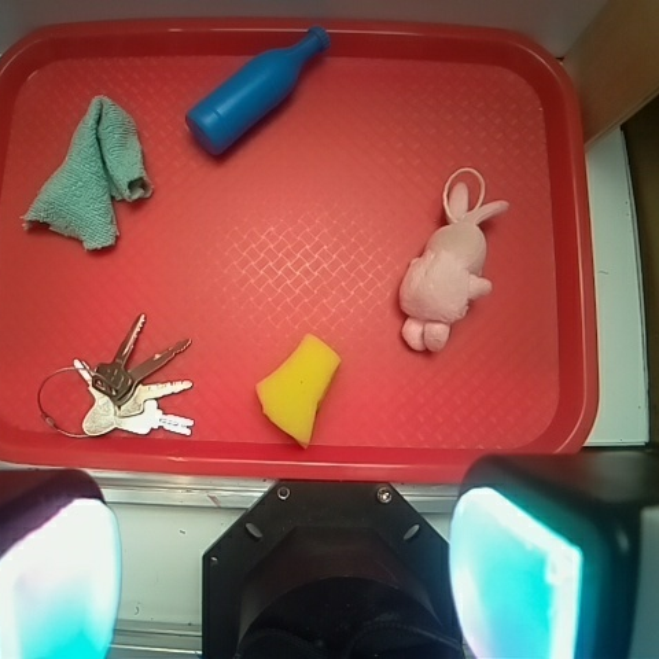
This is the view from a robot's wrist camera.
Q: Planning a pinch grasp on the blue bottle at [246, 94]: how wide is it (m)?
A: Best guess: 0.034 m.
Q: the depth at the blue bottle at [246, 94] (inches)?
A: That's 11.7 in.
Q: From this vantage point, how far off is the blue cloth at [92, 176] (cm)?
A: The depth is 30.4 cm.
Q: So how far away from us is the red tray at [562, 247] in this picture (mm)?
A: Maybe 303 mm.
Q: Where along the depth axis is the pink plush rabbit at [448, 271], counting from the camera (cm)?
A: I'd say 28.1 cm.
